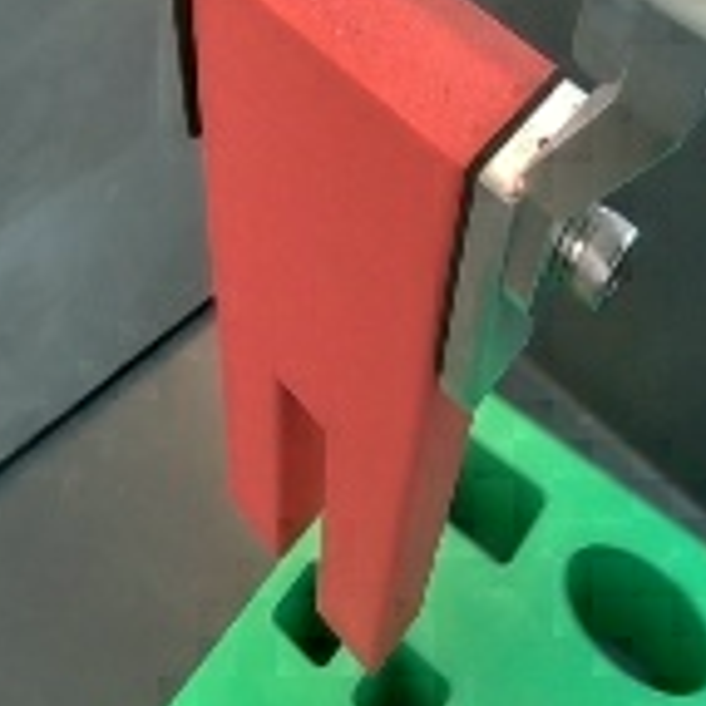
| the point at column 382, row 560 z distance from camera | 7.0 in |
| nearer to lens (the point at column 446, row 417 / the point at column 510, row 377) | the point at column 446, row 417 |
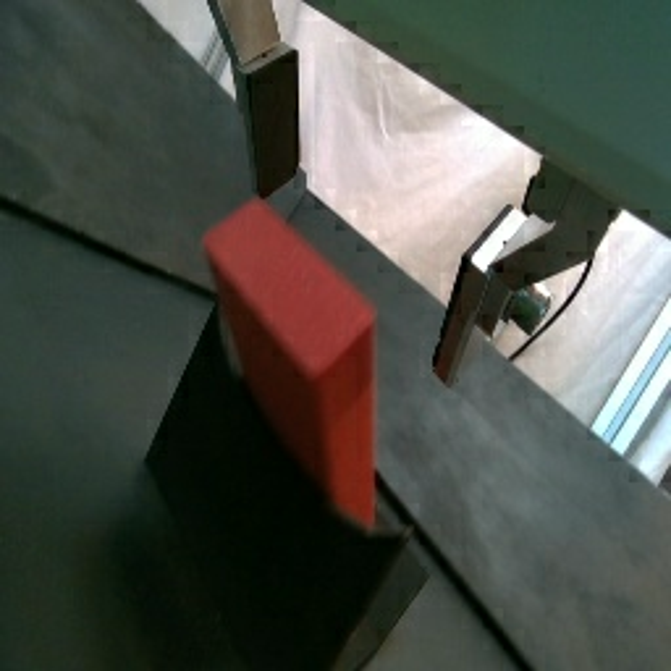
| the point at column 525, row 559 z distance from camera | 13.5 in |
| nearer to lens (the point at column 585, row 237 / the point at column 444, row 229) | the point at column 585, row 237 |
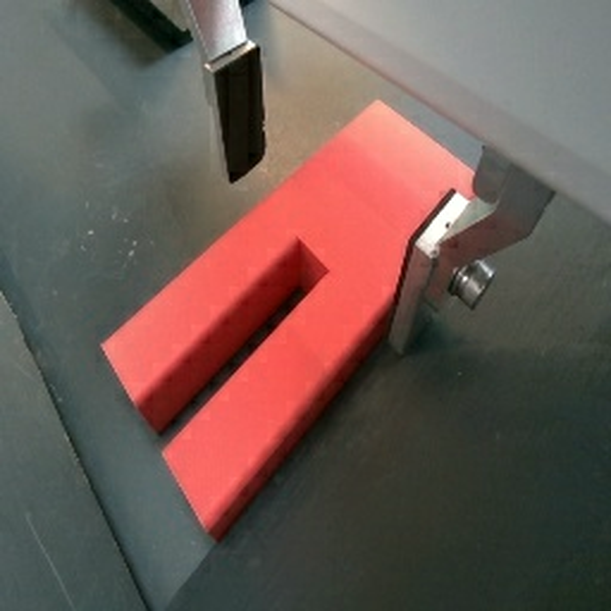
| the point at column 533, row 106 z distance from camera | 2.1 in |
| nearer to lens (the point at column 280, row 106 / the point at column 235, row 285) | the point at column 235, row 285 |
